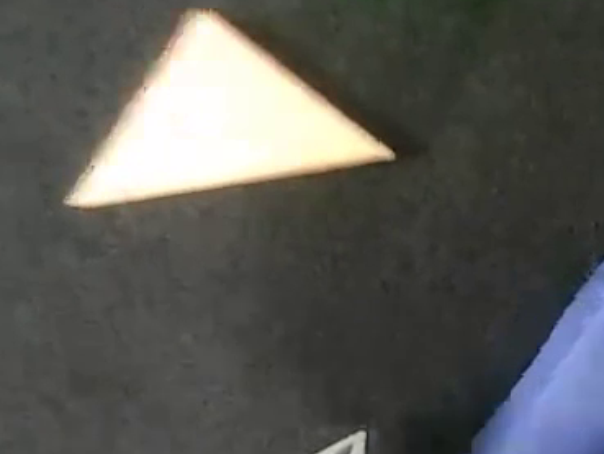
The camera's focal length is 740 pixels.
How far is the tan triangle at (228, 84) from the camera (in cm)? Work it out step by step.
Physical size ≈ 2.4 cm
Edge pixels: (217, 10), (244, 184)
Size in the image = √((244 − 217)² + (184 − 10)²) = 176 px
Depth = focal length × physical size / size in the image = 740 × 2.4 / 176 = 10.1 cm
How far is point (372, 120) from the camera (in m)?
0.108
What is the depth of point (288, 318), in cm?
11.3
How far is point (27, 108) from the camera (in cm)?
10.9
